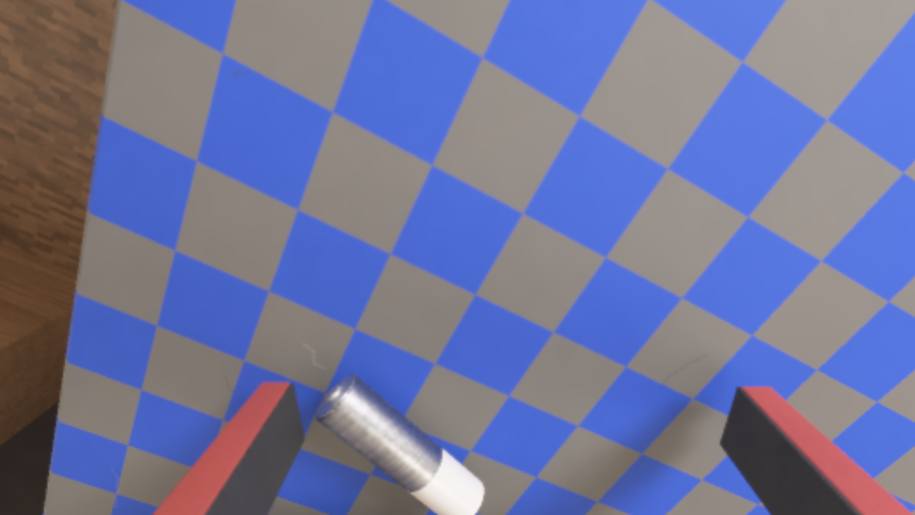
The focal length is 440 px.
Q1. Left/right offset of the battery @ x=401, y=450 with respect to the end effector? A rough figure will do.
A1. Probably 0.03m to the left.

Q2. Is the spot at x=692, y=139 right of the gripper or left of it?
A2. Right, as far as I can tell.

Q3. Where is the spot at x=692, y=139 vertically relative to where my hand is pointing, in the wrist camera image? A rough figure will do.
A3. 0.07m up.

